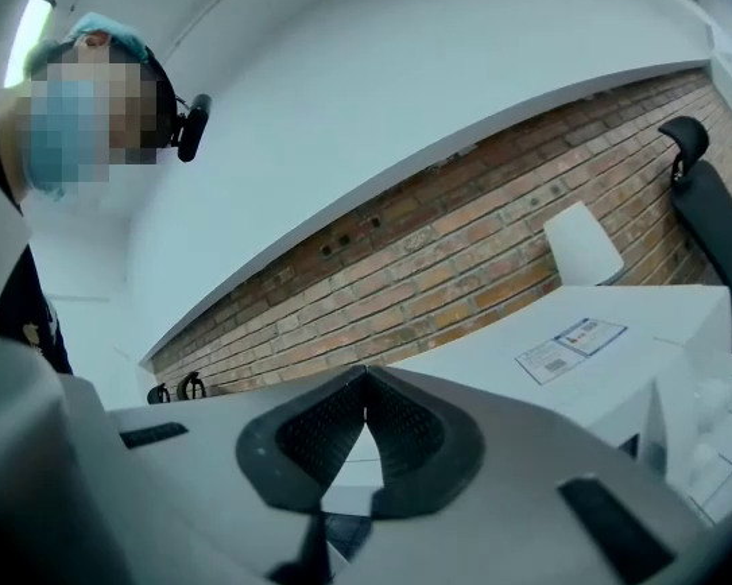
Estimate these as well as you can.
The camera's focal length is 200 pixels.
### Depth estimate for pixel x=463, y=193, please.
~52.2 centimeters.

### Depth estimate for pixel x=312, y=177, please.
~53.5 centimeters.

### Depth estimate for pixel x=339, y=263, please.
~66.6 centimeters.

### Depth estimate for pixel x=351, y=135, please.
~48.7 centimeters.

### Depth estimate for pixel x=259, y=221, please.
~61.2 centimeters.

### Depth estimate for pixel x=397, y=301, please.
~60.1 centimeters.

